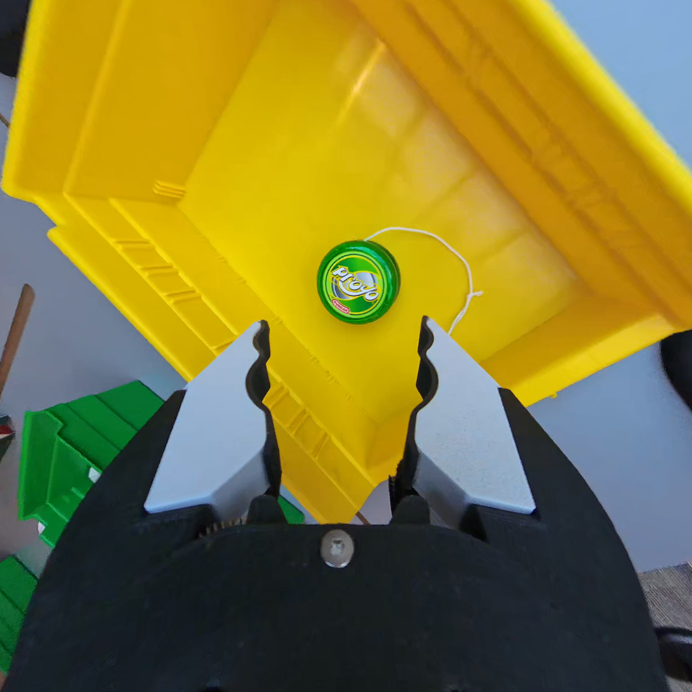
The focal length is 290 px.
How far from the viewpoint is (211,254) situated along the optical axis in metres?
0.241

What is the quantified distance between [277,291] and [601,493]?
300 millimetres

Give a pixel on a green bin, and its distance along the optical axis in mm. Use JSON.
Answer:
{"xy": [75, 449], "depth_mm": 261}

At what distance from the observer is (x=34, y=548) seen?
0.679 metres

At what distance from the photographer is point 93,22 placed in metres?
0.134

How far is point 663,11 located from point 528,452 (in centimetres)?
22.4

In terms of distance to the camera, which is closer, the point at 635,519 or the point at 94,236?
the point at 94,236

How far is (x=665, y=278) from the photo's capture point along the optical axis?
116 mm

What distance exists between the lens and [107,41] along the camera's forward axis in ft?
0.464

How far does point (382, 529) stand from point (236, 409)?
0.167 feet

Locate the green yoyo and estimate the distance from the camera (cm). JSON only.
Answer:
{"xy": [358, 281], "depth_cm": 19.2}

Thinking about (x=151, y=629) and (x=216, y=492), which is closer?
(x=151, y=629)

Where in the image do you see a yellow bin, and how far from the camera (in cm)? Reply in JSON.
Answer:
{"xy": [262, 131], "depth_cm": 20.8}

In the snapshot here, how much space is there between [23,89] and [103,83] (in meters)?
0.034

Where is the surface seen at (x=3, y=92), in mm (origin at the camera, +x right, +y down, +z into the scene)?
(-314, -232, 266)

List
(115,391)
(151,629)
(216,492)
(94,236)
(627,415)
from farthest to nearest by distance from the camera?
1. (115,391)
2. (627,415)
3. (94,236)
4. (216,492)
5. (151,629)

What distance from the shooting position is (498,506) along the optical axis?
2.36 inches

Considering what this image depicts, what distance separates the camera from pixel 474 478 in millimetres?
65

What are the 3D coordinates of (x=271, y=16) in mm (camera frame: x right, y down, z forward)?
(-47, -208, 183)

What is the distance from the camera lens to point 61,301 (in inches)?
13.89
